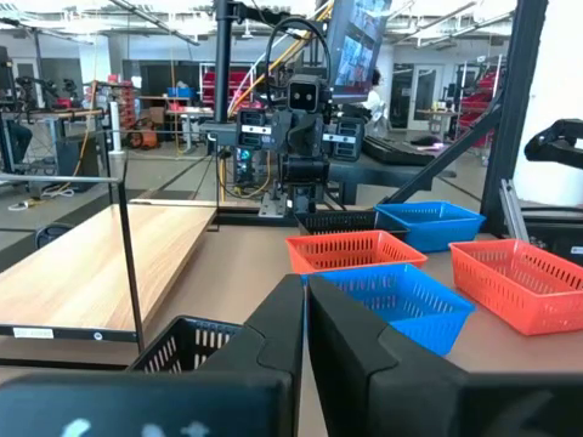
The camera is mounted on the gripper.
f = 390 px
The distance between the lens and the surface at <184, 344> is 13.5 in.
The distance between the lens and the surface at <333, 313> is 3.1 in.
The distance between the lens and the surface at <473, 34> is 133.8 in.
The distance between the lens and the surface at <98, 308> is 15.0 in.
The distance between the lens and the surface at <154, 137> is 142.6 in.
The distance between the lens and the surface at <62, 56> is 138.8 in.
